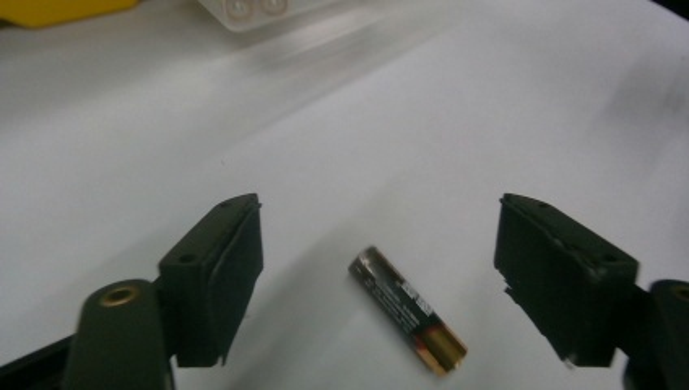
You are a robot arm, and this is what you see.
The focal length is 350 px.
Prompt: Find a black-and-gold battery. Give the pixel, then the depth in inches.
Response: <407, 311>, 4.8 in

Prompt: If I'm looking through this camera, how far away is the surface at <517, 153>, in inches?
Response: around 7.9 in

